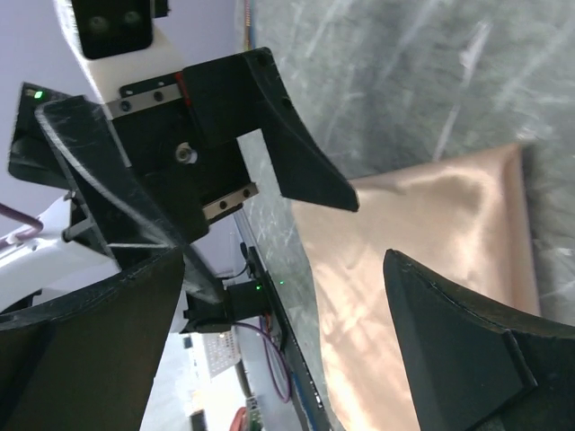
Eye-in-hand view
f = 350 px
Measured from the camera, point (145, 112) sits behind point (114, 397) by 11 centimetres.
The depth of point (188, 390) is 261 centimetres.
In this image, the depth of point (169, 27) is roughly 58 centimetres.
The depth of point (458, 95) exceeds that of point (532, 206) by 3 centimetres.
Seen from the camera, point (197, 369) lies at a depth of 271 centimetres.
